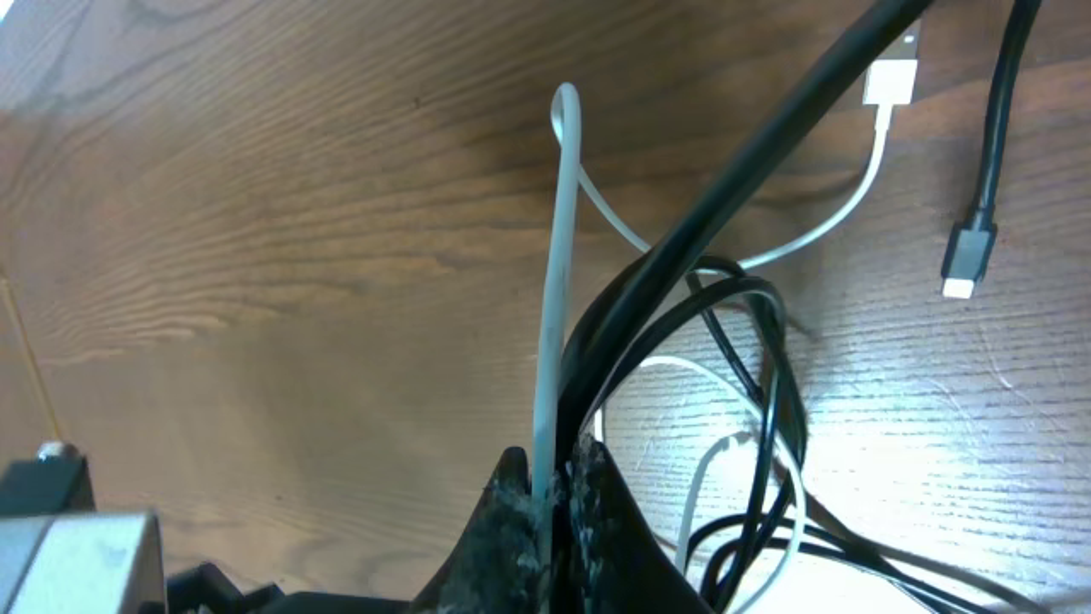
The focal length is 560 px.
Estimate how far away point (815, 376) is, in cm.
21.9
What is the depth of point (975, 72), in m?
0.174
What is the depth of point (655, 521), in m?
0.274
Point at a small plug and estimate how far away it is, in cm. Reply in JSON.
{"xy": [972, 241], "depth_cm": 18.3}
